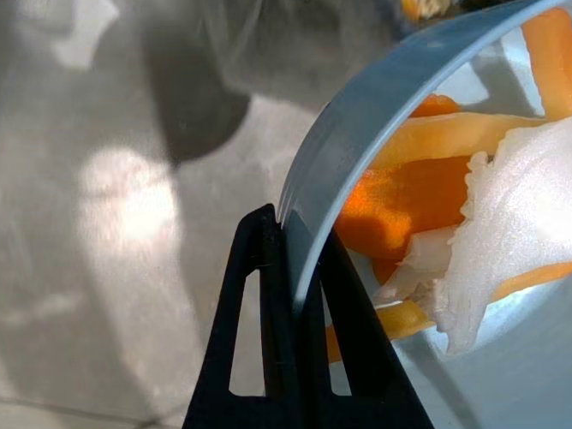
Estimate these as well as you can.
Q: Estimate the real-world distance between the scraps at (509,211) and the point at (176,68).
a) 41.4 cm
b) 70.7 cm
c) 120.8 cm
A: a
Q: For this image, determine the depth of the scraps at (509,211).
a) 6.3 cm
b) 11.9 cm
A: b
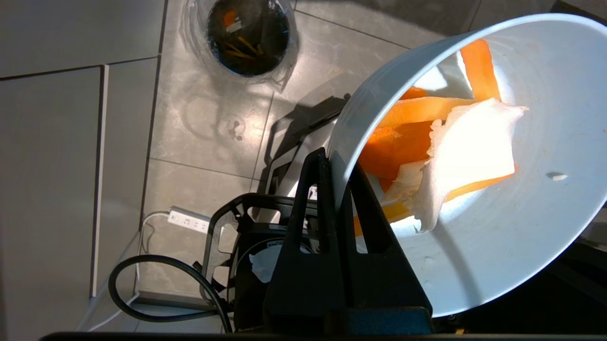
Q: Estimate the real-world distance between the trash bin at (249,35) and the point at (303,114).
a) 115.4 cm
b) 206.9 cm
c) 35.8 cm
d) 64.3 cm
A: c
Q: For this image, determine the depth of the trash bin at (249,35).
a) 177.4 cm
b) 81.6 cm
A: b
